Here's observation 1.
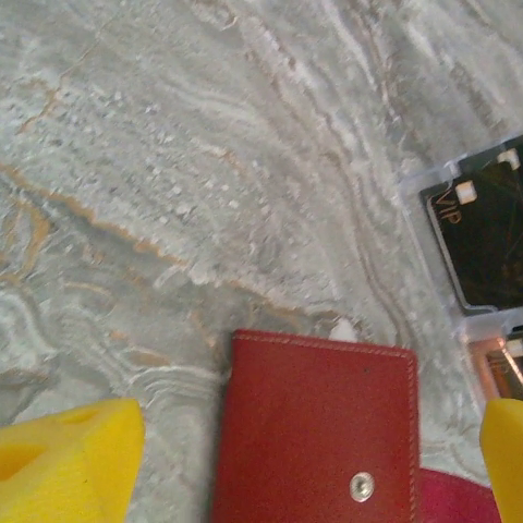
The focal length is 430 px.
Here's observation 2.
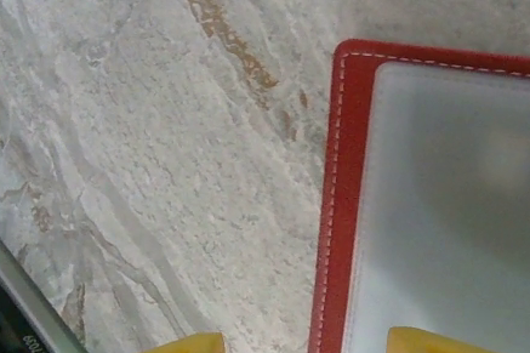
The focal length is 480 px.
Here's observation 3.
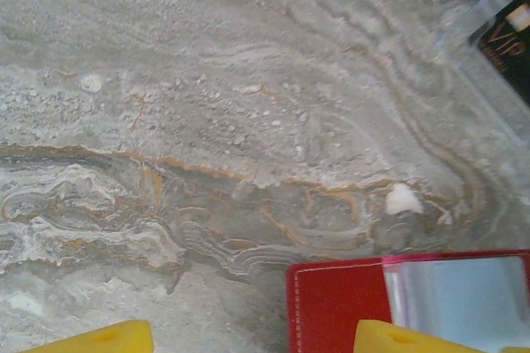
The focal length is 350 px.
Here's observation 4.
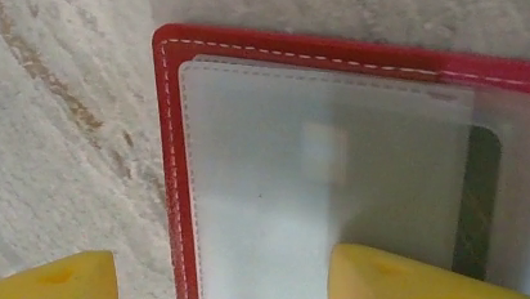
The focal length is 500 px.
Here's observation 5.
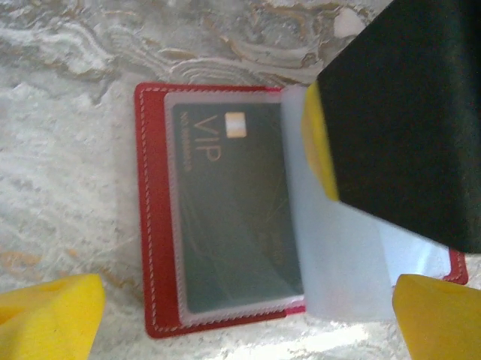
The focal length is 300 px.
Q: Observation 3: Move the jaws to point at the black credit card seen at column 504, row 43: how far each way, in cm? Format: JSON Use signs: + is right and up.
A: {"right_cm": 14.1, "up_cm": 7.2}
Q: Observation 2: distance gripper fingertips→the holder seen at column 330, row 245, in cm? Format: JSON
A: {"value_cm": 3.8}
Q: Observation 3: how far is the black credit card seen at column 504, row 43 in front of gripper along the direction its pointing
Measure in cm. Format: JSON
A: {"value_cm": 14.9}
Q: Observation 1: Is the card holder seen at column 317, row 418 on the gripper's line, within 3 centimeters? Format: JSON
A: {"value": false}
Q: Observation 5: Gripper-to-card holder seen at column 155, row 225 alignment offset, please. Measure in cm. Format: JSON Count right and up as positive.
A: {"right_cm": -3.7, "up_cm": 0.4}
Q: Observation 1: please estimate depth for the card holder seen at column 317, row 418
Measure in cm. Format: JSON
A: {"value_cm": 15.4}
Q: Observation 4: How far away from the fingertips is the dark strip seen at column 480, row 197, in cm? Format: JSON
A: {"value_cm": 4.6}
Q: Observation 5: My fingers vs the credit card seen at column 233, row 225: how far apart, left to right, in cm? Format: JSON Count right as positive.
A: {"right_cm": -0.6}
